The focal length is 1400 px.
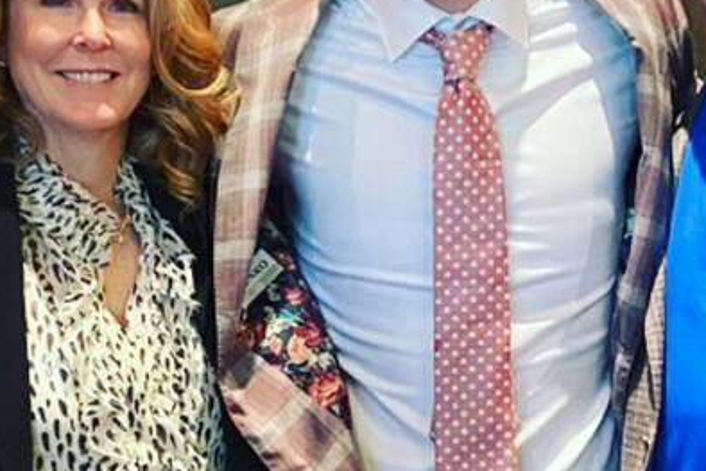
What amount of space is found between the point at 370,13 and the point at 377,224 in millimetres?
312

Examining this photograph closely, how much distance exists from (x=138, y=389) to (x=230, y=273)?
0.21 m

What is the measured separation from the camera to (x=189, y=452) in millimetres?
1733

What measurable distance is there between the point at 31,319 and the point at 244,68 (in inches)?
19.7

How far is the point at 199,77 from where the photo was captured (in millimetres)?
1946

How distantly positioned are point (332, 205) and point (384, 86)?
175mm

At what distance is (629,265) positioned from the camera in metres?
1.81

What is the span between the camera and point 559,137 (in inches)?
73.8

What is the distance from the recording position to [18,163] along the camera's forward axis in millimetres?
1847

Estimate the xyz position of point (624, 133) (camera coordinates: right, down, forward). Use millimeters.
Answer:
(366, -137, 1902)

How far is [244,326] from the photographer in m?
1.84

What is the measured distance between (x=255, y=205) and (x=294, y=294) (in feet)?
0.44

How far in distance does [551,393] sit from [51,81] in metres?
0.77

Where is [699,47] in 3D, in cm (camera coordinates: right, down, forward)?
(56, -30, 228)

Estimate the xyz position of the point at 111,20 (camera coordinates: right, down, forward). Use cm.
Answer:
(-32, -28, 185)

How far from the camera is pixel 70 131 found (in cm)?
186

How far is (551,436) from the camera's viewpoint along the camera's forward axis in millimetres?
1830

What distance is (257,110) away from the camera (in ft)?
6.30
